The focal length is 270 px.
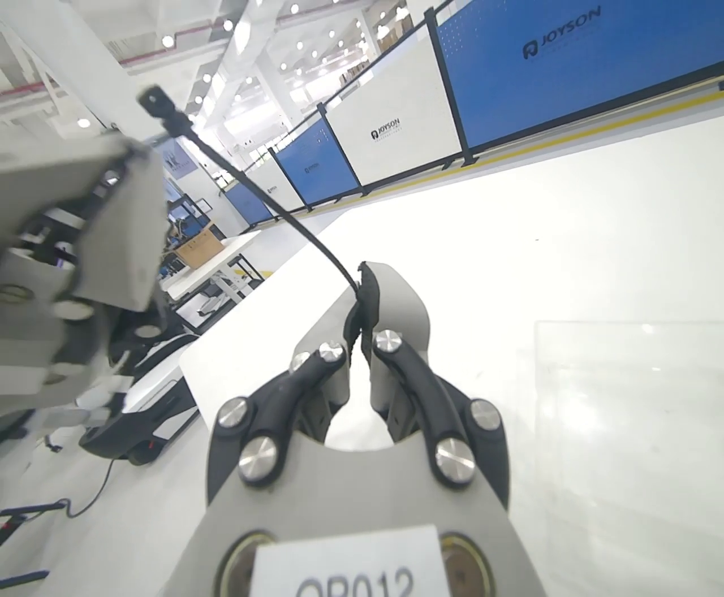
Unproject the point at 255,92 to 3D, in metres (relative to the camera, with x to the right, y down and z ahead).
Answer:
(-2.623, -4.557, 5.968)

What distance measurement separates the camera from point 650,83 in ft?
4.65

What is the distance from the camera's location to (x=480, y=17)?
60.75 inches

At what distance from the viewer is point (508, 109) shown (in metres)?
1.80

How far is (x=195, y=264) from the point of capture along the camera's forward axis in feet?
4.66

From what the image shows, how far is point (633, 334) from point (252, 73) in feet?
25.81

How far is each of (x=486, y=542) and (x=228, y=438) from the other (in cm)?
6.0

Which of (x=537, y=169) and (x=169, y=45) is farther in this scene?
(x=169, y=45)

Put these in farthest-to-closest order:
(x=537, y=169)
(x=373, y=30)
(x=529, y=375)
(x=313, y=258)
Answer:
(x=373, y=30), (x=313, y=258), (x=537, y=169), (x=529, y=375)

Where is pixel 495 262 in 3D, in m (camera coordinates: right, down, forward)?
(0.148, -0.026, 0.292)

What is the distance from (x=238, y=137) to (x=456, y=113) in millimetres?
6027

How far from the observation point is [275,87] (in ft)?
19.08

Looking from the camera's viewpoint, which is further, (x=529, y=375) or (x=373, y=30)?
(x=373, y=30)

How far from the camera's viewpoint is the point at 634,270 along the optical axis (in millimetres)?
208

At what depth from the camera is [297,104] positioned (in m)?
5.95

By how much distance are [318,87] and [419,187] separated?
554.4cm

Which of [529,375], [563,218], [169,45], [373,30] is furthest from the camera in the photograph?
[373,30]

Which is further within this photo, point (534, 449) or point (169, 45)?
point (169, 45)

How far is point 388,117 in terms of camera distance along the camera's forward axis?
2189 millimetres

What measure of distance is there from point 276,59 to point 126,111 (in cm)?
385.2

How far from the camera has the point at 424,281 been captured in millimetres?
328

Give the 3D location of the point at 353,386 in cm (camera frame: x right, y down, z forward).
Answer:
(-1.3, 10.3, 26.0)

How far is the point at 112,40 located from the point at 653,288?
7.37 metres
